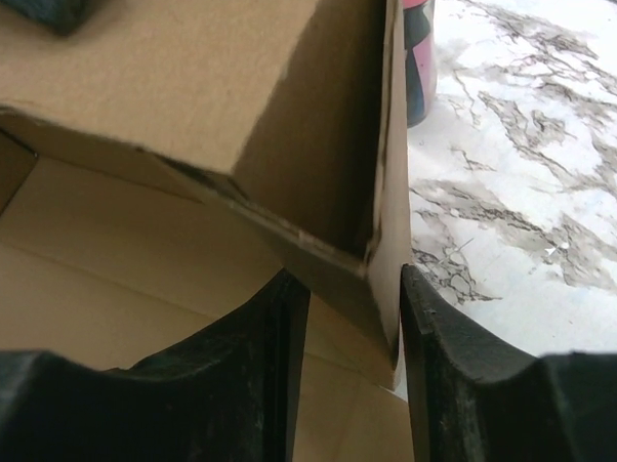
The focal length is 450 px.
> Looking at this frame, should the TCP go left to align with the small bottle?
no
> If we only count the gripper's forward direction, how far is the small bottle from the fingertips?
around 16.6 cm
